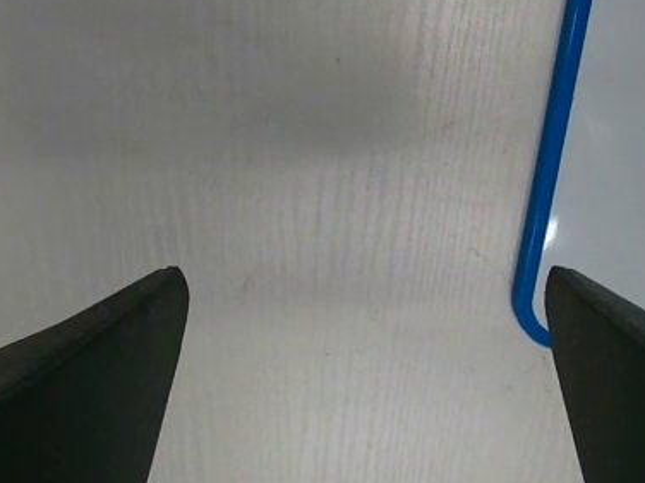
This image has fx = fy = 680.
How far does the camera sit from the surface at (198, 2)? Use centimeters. 18.7 cm
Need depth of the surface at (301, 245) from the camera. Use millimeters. 217 mm
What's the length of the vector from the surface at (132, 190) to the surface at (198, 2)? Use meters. 0.060 m
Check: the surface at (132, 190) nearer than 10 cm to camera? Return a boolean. false
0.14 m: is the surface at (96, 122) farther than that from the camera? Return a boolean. true
